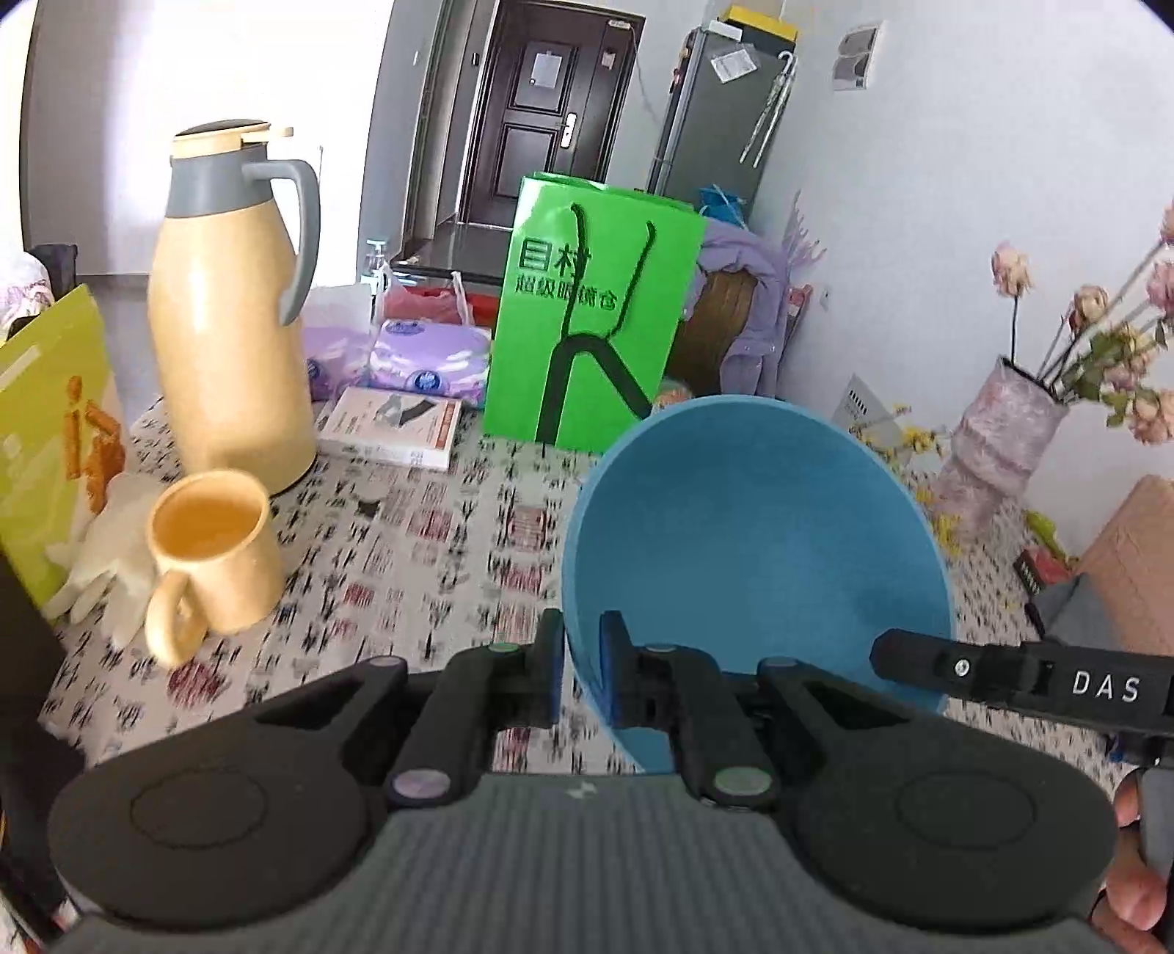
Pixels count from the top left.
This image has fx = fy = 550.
<question>Disregarding distance from the camera, which is smaller: the green paper bag at 588,316 or the white box at 393,426?</question>
<answer>the white box</answer>
<question>Where is the bowl at 756,544 relative to the white box at 393,426 in the image, left or right?</question>
<answer>right</answer>
<question>Horizontal direction for moving the bowl at 756,544 to the yellow thermos jug at 228,309? (left/right)</question>
<answer>left</answer>
<question>Left or right: which way does the pink vase at 1005,434 travel to reach the bowl at 756,544 in this shot?</question>
<answer>left</answer>
